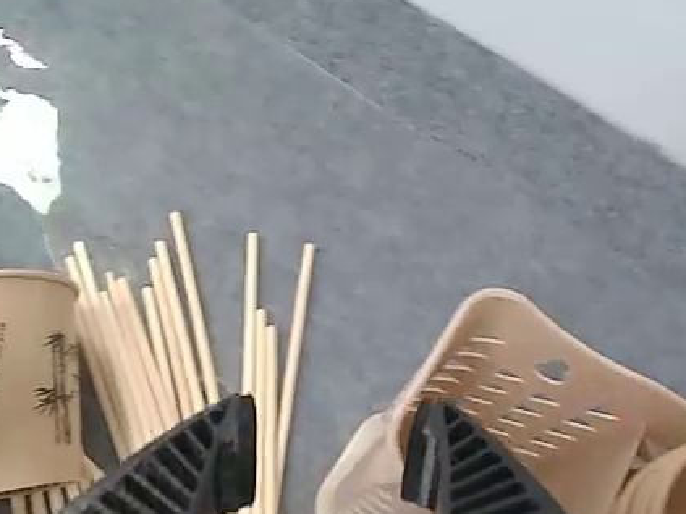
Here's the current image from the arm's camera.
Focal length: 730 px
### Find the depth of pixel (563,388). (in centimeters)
It's about 27.5 cm away.

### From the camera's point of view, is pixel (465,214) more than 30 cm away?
yes

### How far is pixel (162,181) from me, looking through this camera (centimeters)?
About 42.3 cm.

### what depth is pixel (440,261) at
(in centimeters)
Maybe 42.8 cm.

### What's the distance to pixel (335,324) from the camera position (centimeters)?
That's 39.8 cm.

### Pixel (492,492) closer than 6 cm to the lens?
no

